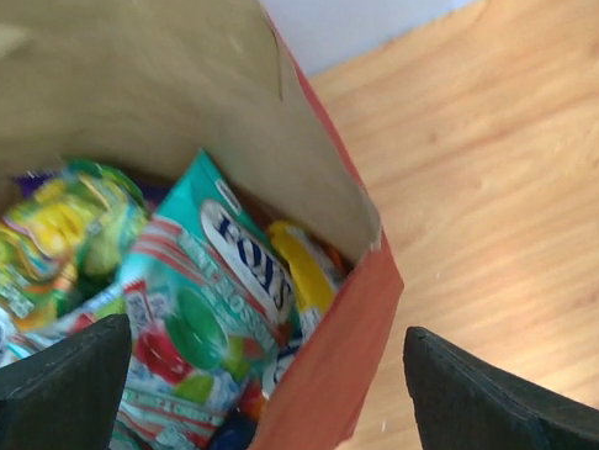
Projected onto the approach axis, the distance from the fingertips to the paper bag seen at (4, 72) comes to 139 millimeters.
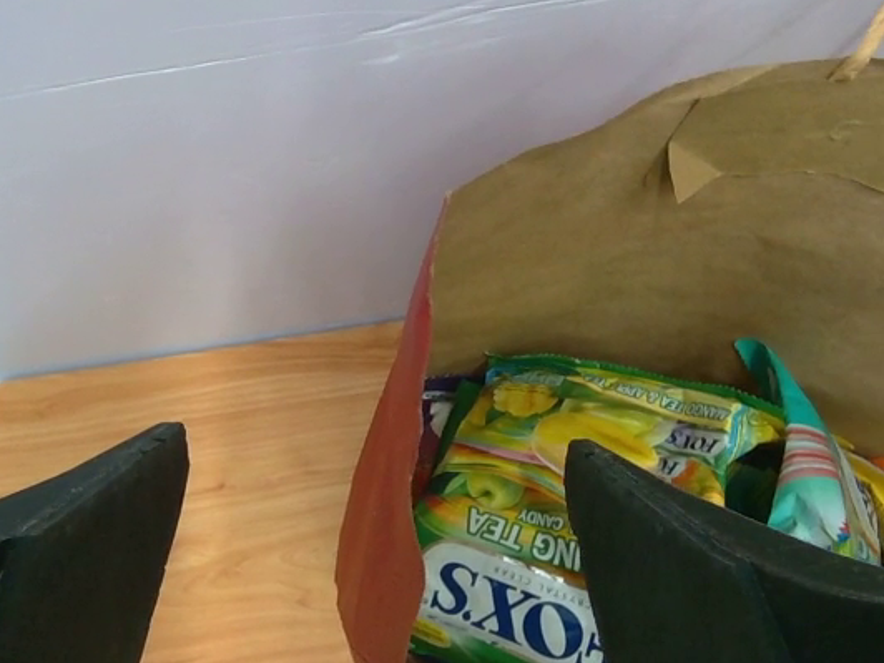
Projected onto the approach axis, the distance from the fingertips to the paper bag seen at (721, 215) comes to 107 millimeters.
